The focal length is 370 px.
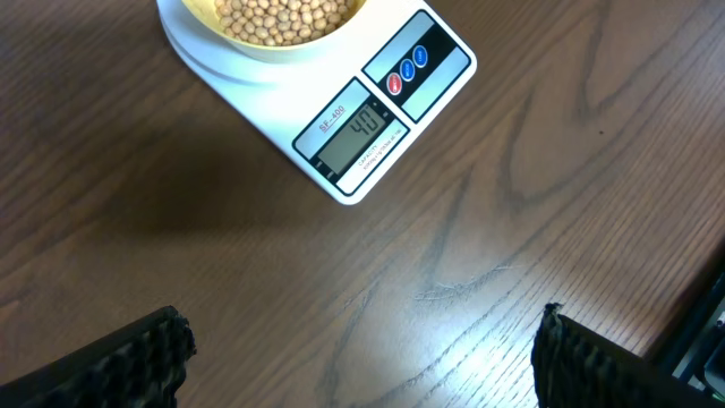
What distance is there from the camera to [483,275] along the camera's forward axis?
0.28 meters

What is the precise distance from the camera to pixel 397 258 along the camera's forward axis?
0.27 m

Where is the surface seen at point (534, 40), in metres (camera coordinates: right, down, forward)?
(0.138, -0.135, 0.300)

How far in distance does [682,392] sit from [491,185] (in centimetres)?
23.5

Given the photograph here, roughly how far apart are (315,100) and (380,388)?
21.0 centimetres

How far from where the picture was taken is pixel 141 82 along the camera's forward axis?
27.0cm

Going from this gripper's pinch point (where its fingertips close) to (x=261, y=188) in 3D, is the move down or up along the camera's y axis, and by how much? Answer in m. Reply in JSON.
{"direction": "up", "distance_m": 0.045}

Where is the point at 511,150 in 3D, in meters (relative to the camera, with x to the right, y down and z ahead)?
(0.115, -0.043, 0.290)

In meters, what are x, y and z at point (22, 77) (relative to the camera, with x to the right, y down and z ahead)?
(-0.249, -0.092, 0.264)

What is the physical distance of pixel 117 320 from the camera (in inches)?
10.00

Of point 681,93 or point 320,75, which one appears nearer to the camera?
point 320,75

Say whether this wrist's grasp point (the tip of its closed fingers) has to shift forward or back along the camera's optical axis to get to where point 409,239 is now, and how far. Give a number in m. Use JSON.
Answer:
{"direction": "forward", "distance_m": 0.181}

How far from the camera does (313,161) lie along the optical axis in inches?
10.07

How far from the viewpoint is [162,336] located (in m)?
0.09

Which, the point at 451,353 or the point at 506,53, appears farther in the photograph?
the point at 506,53

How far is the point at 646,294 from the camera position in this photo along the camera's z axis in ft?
0.95

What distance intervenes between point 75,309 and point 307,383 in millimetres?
169

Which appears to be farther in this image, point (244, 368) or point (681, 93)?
point (681, 93)

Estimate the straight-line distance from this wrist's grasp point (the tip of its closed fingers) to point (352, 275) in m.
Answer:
0.18

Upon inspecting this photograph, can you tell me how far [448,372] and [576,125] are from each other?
219 millimetres

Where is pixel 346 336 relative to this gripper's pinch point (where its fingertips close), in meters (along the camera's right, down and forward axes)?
(-0.013, 0.061, 0.171)

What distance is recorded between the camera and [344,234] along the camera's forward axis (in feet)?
0.90

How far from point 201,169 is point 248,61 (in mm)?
85

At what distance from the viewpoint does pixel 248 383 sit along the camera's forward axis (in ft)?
0.84

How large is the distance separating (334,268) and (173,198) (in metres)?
0.13
